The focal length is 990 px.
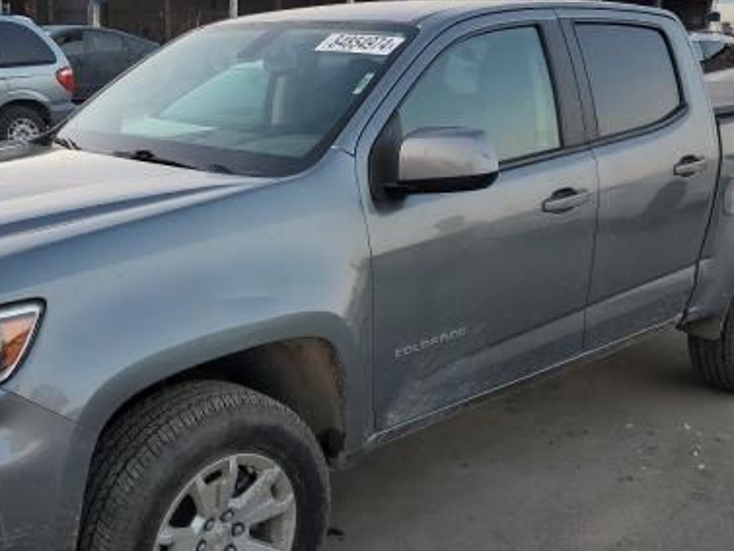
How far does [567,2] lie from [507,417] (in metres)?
1.86

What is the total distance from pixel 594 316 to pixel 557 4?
3.93 feet

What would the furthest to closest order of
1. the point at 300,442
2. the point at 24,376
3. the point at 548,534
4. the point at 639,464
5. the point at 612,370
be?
the point at 612,370 → the point at 639,464 → the point at 548,534 → the point at 300,442 → the point at 24,376

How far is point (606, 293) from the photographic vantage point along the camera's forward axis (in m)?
3.92

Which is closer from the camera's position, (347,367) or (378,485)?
(347,367)

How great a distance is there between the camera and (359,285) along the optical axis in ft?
9.40

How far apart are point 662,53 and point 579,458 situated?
1.75 m

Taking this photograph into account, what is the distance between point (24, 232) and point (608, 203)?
7.43 ft

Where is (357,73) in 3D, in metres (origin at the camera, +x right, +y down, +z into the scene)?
(-0.03, -0.66, 3.23)

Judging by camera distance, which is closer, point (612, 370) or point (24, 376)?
point (24, 376)

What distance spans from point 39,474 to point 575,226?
219cm

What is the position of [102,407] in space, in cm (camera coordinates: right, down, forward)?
(-61, 31, 225)

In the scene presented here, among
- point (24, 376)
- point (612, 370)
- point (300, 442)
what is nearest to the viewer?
point (24, 376)

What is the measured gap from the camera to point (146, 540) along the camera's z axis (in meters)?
2.37

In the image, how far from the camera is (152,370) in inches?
92.5

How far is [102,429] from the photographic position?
2308mm

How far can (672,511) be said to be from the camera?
380cm

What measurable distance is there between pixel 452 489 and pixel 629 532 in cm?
67

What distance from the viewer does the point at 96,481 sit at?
7.67 feet

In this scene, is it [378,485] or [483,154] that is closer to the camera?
[483,154]

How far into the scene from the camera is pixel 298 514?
279cm

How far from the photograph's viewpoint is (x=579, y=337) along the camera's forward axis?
3846 millimetres

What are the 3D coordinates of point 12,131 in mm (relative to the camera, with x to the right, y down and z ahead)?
(-4160, -1697, 11357)
